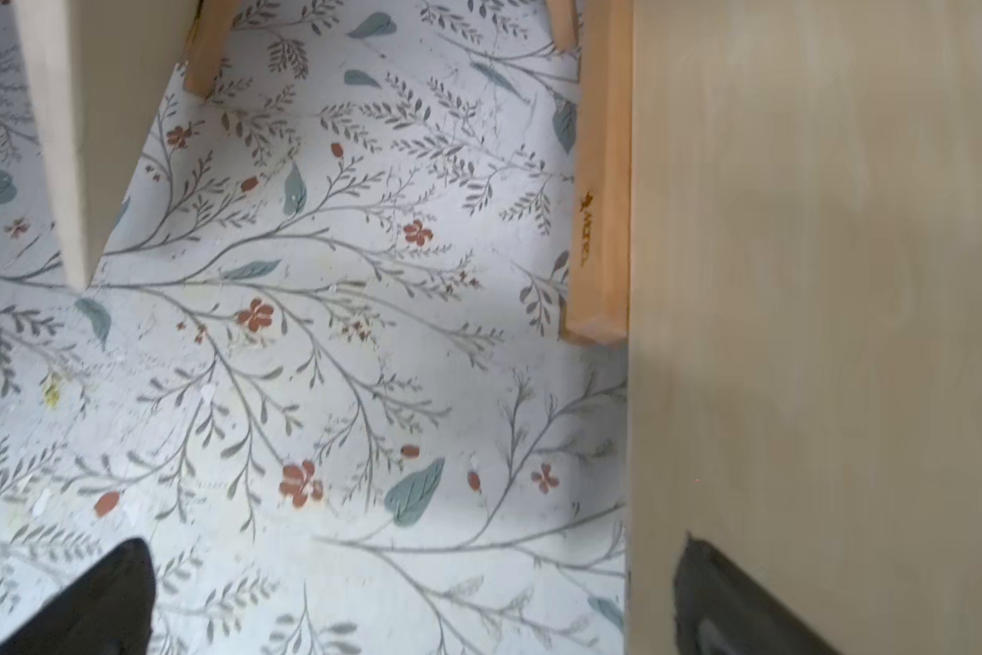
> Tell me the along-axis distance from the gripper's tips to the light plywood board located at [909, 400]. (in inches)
1.6 inches
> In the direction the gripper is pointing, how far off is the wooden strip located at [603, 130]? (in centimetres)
18.6 centimetres
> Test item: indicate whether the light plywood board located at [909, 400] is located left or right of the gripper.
Right
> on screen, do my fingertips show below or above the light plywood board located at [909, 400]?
Below
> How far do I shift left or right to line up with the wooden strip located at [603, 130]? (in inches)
Right by 3.3 inches
